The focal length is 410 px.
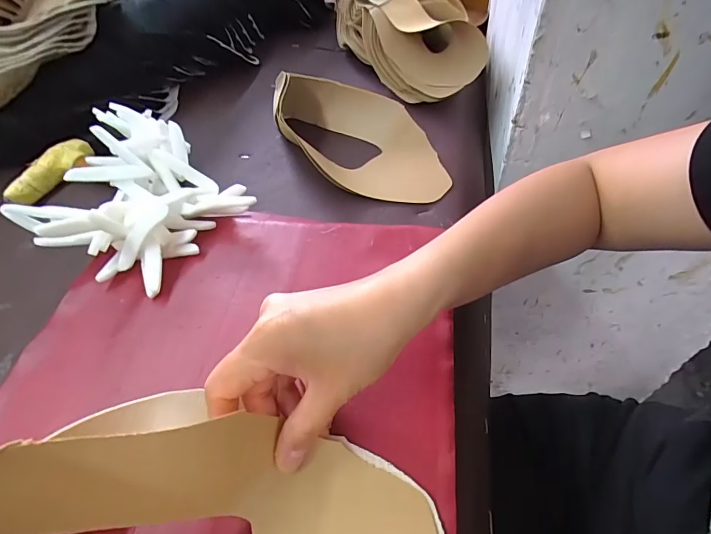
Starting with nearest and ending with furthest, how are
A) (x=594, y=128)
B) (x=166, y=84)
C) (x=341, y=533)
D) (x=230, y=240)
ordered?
(x=341, y=533), (x=230, y=240), (x=594, y=128), (x=166, y=84)

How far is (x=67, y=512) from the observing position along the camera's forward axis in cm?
19.2

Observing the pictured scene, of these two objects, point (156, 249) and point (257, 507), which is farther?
point (156, 249)

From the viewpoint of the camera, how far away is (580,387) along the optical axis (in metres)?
0.83

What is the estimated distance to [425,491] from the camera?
22.8 cm

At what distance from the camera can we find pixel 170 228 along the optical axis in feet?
1.19

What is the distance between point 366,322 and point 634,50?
0.38 m

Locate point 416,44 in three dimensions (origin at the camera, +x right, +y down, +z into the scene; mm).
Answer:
(86, -304, 556)

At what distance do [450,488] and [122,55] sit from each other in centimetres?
59.4

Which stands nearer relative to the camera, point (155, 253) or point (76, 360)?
point (76, 360)

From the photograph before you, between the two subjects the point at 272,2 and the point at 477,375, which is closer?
the point at 477,375

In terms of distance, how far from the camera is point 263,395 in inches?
9.42

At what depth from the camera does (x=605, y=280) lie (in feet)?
1.93

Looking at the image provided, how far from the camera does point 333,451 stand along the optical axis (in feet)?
0.80

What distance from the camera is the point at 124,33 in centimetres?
52.5

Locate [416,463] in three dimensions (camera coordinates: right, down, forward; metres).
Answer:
(0.037, 0.116, 0.240)

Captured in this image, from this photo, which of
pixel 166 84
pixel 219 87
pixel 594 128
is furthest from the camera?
pixel 219 87

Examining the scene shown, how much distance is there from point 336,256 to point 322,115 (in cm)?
25.6

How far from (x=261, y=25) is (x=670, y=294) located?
76.7cm

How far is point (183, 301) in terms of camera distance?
333 mm

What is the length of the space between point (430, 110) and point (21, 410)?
0.51 m

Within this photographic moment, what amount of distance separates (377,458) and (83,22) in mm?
586

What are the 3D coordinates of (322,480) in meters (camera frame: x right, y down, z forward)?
(-0.018, 0.121, 0.236)
